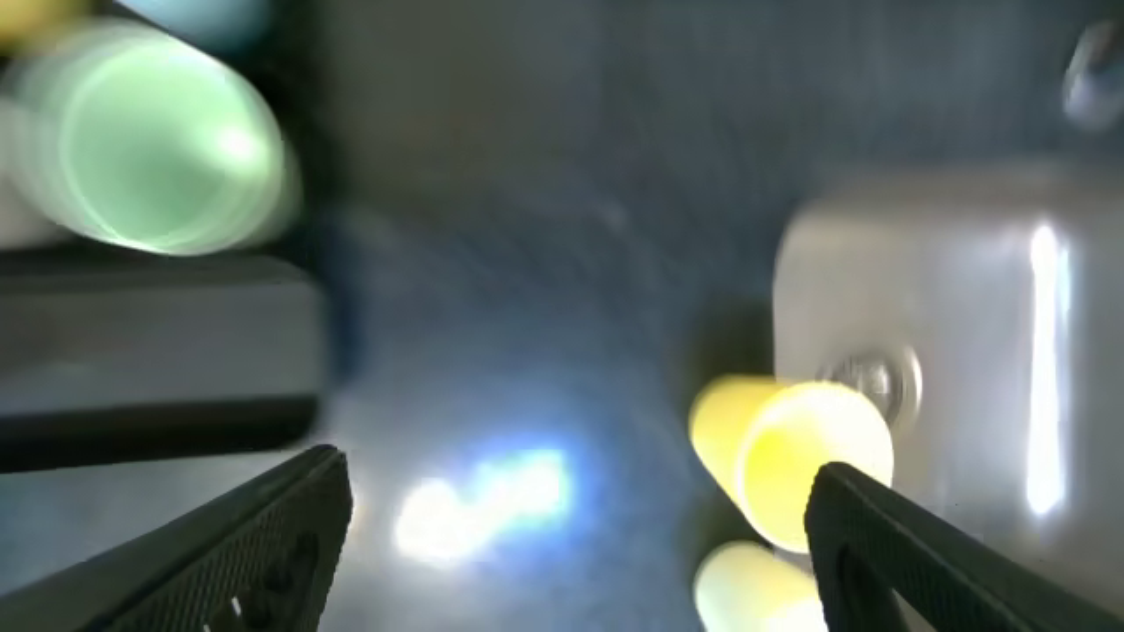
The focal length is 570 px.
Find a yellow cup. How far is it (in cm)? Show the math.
Position in the image: (775, 429)
Edge pixels: (728, 493), (852, 390)
Size in pixels = √((852 - 728)² + (493 - 390)²) = 161 px
True size ≈ 6.9 cm
Depth = focal length · true size / size in pixels = 570 · 6.9 / 161 = 24.4 cm
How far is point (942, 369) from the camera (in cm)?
34.8
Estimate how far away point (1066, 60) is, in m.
0.35
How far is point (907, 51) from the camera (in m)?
0.33
